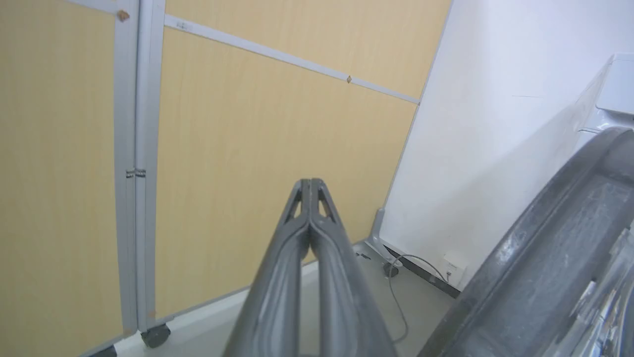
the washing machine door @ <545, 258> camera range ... 14.1 centimeters.
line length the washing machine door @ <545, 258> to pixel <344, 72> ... 69.2 centimeters.
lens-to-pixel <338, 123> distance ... 79.5 centimeters.
